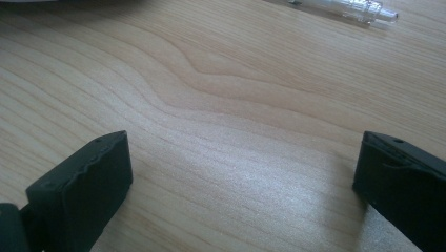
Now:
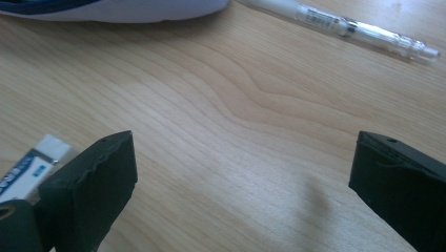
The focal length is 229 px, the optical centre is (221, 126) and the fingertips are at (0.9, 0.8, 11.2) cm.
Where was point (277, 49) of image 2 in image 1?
[218, 24]
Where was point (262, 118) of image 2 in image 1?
[198, 104]
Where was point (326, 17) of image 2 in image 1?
out of view
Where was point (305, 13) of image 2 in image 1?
out of view
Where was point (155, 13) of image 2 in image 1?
out of view
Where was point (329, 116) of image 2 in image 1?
[277, 94]
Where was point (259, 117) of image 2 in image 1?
[194, 103]
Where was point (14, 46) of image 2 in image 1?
out of view
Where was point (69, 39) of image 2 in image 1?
out of view
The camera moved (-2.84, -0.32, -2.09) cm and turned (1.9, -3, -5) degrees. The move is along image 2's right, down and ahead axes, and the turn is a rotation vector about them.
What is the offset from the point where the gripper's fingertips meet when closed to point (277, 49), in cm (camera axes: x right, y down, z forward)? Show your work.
Same point in image 1: (218, 24)
Lens distortion: small
Without the rotation = (218, 24) rotated by (-1.9, 3, 5) degrees = (238, 33)
Shift in x = 238 - 277 = -39 px
Pixels from centre = 238 - 221 = 17 px
Depth = (focal length · move right - pixels from centre · move ahead) / shift = (229 · (-2.84) - 17 · (-2.09)) / (-39) = (-650.36 - (-35.53)) / (-39) = -614.83 / (-39) = 15.8 cm
Right of the camera = (x - centre x) · depth / focal length = (277 - 221) · 15.8 / 229 = 3.9 cm
Down from the camera = (y - centre y) · depth / focal length = (49 - 126) · 15.8 / 229 = -5.3 cm
Offset = (right, down, depth) - fingertips = (3.9, -5.3, 15.8) - (0.9, 0.8, 11.2) = (3.0, -6.1, 4.6) cm
Would the fingertips close on that exact spot? no
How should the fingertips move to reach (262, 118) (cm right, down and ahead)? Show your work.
Same point in image 1: (198, 104)
Lens distortion: small
Without the rotation = (198, 104) rotated by (-1.9, 3, 5) degrees = (212, 110)
Shift in x = 212 - 262 = -50 px
Pixels from centre = 212 - 221 = -9 px
Depth = (focal length · move right - pixels from centre · move ahead) / shift = (229 · (-2.84) - (-9) · (-2.09)) / (-50) = (-650.36 - 18.81) / (-50) = -669.17 / (-50) = 13.4 cm
Right of the camera = (x - centre x) · depth / focal length = (262 - 221) · 13.4 / 229 = 2.4 cm
Down from the camera = (y - centre y) · depth / focal length = (118 - 126) · 13.4 / 229 = -0.5 cm
Offset = (right, down, depth) - fingertips = (2.4, -0.5, 13.4) - (0.9, 0.8, 11.2) = (1.5, -1.3, 2.2) cm
Would the fingertips close on that exact spot? no
